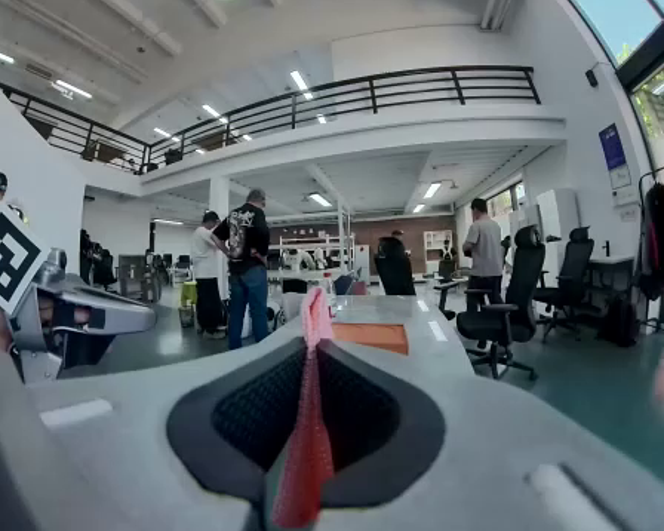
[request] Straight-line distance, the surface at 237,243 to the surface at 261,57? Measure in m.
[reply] ~4.01 m
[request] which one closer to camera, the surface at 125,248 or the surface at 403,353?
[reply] The surface at 403,353 is closer to the camera.
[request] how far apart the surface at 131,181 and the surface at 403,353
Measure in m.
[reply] Estimated: 5.91 m.
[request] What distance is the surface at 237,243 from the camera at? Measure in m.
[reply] I'd estimate 1.89 m.
